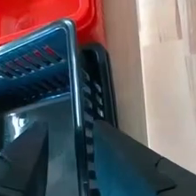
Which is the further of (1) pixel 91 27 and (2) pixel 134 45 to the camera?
(2) pixel 134 45

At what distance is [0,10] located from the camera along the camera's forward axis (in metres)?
0.258

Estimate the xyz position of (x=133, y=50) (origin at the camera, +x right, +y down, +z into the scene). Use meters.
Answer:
(0.025, -0.035, 0.214)

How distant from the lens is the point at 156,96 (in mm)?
350

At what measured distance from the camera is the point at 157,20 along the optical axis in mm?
375

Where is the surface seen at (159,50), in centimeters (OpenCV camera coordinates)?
(7.2, -5.7, 36.3)

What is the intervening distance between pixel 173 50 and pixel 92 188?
0.275 metres

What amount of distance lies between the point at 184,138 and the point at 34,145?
27.2 centimetres

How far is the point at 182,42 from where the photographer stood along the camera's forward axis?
356 mm

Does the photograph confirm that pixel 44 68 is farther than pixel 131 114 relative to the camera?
No

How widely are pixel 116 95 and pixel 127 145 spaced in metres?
0.121

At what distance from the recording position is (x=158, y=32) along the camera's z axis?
0.370 m

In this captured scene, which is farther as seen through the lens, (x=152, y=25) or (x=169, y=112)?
(x=152, y=25)

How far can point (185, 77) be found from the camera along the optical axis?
1.128 ft

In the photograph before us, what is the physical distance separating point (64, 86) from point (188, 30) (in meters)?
0.223

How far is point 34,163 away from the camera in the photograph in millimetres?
69

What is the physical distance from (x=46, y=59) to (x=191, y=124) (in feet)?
0.711

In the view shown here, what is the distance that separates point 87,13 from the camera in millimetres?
160

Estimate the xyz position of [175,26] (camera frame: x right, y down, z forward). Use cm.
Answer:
(9.3, -8.8, 36.4)

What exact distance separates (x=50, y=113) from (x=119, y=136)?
118 millimetres

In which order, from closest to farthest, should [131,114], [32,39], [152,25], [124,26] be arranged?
[32,39], [131,114], [124,26], [152,25]

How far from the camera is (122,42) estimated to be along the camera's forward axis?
217 mm

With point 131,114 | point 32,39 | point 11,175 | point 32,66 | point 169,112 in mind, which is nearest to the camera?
point 11,175
